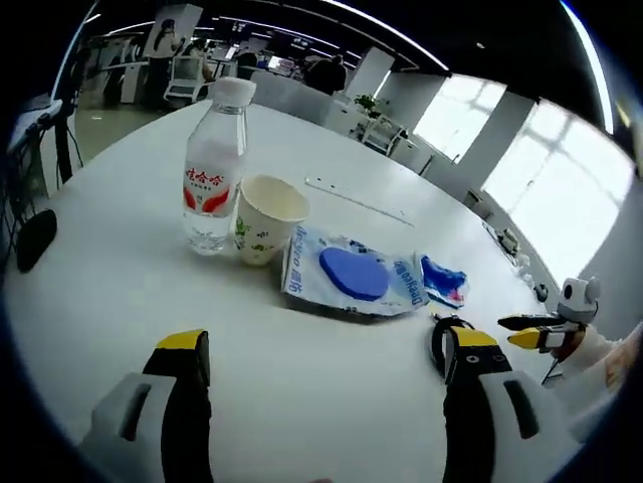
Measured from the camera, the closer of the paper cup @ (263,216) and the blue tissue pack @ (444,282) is the paper cup.
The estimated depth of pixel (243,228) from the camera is 19.3 cm.
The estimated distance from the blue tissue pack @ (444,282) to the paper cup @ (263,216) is 34.9 cm.
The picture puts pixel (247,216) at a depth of 18.1 cm.
